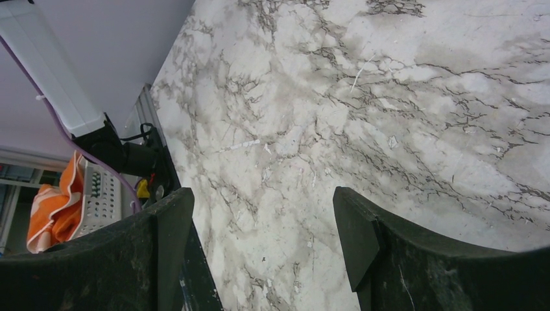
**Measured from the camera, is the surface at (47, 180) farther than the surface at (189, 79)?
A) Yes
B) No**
A

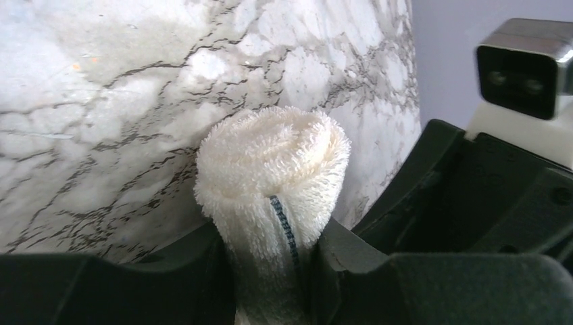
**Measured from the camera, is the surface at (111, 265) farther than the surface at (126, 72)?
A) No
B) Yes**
A

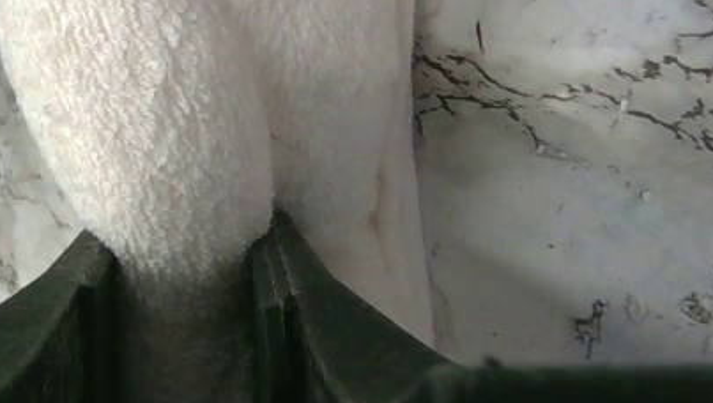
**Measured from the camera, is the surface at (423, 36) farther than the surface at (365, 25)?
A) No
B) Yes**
B

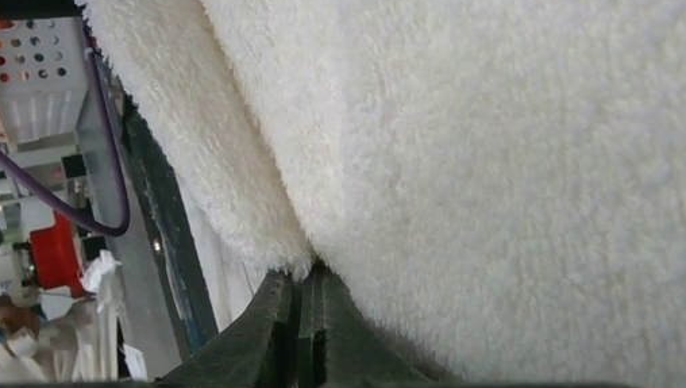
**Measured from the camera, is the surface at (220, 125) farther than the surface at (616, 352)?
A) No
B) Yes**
B

